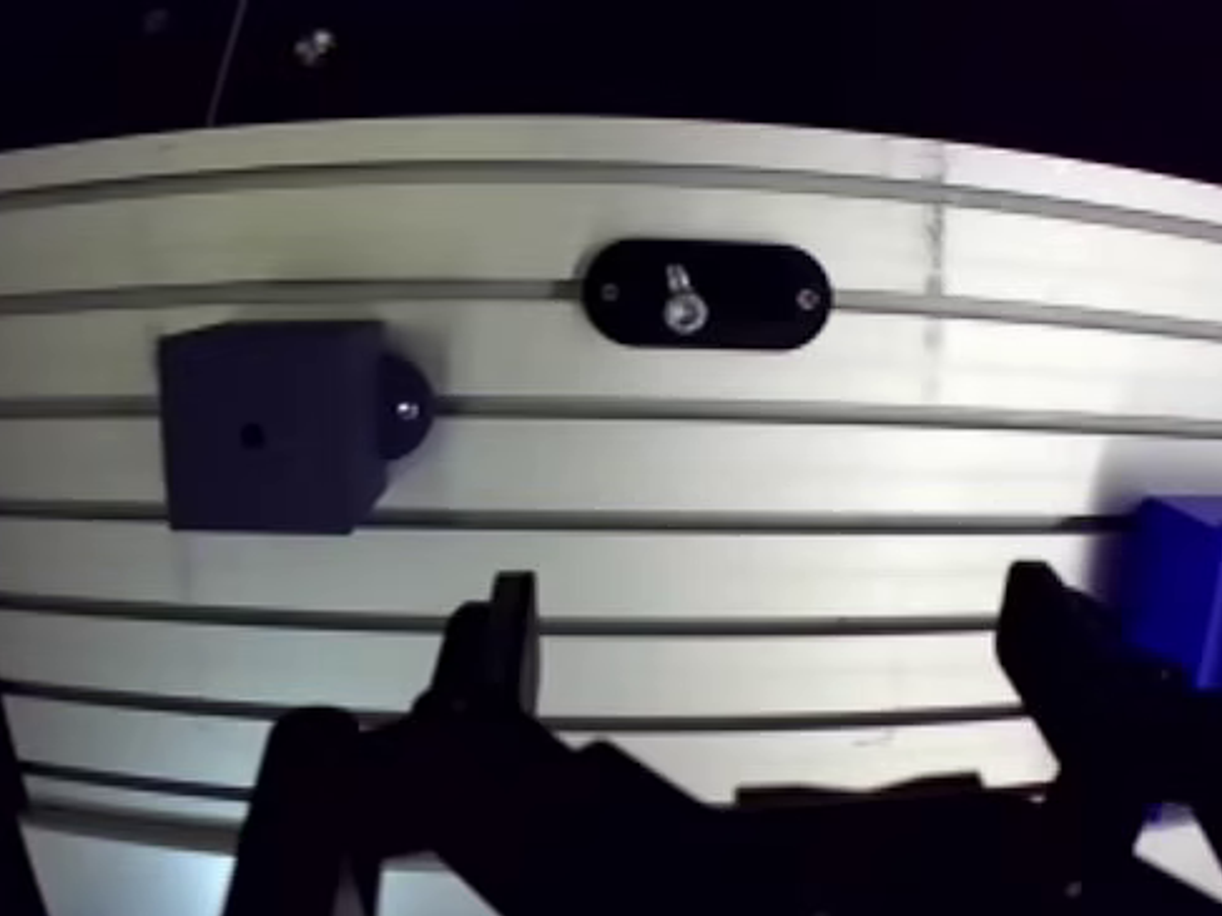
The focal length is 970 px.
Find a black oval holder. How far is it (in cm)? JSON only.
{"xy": [764, 297], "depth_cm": 38.9}
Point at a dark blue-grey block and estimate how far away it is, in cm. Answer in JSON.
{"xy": [272, 427], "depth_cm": 33.9}
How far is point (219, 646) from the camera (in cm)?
43.3
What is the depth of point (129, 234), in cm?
38.6
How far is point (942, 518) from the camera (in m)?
0.436
